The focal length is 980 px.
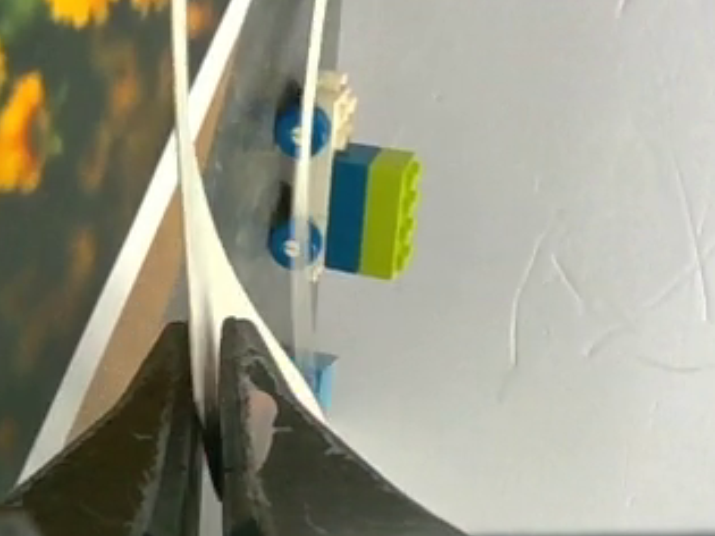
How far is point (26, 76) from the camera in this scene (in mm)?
247

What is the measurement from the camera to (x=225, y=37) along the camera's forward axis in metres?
0.394

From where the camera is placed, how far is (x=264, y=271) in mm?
526

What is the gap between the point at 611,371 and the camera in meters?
0.712

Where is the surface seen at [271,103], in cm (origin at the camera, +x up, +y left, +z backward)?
(8.2, 4.4, -48.2)

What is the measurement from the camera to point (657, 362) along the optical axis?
27.62 inches

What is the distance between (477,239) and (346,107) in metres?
0.209

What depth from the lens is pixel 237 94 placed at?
42.3cm

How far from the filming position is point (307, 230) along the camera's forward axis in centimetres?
52.8

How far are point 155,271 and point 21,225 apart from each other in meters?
0.107

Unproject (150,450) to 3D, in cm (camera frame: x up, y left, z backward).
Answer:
(-1.7, 2.0, -9.3)

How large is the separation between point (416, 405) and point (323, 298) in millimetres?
109

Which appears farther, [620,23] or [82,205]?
[620,23]

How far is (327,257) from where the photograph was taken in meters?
0.540

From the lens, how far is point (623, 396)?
0.719 m

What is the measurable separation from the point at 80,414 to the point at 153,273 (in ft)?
0.215

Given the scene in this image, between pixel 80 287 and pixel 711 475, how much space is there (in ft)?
1.823

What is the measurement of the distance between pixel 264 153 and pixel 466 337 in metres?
0.288

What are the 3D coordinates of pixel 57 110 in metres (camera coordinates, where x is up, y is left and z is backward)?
(0.045, 0.085, -0.268)
